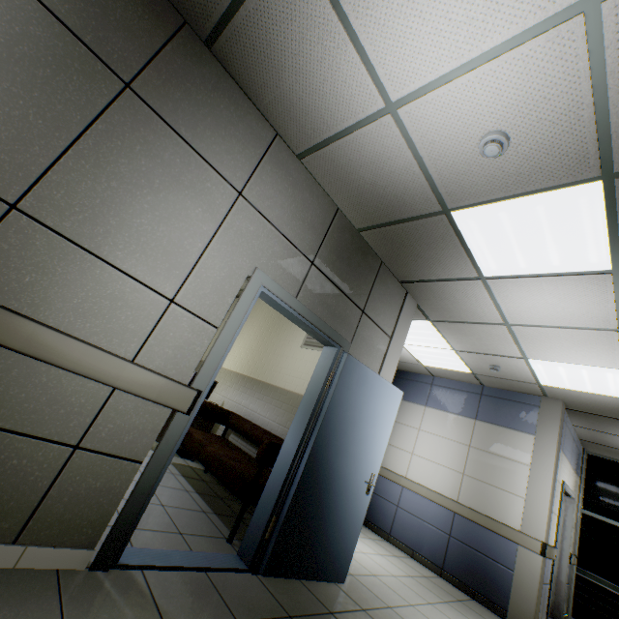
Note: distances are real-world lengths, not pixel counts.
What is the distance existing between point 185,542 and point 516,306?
13.0ft

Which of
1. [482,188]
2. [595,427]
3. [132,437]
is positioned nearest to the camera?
[132,437]

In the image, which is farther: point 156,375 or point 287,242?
point 287,242

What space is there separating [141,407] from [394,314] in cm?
296

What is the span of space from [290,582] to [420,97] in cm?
391

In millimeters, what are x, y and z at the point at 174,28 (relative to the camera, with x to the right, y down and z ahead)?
(-914, -1904, 2098)

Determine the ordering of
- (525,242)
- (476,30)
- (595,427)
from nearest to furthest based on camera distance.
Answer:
(476,30)
(525,242)
(595,427)

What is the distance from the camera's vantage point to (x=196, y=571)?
7.46 ft

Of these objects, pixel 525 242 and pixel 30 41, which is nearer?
pixel 30 41

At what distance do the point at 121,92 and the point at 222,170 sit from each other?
73cm

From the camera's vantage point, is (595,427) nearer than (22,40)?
No

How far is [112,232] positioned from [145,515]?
8.00 feet

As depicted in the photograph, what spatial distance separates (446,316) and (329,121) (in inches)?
118

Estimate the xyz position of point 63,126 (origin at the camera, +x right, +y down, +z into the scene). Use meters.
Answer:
(-1.37, -1.02, 1.72)

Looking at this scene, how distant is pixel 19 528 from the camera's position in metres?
1.63

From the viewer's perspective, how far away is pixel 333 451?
3049mm

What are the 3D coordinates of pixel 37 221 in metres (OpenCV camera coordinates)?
(-1.46, -0.47, 1.65)

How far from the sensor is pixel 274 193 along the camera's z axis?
2.67 metres

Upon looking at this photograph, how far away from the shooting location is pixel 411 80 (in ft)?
6.20

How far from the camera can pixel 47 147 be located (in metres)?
1.68

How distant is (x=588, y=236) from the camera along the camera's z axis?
233 centimetres

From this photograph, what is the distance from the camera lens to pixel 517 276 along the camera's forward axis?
3023mm

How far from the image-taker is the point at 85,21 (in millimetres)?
1773
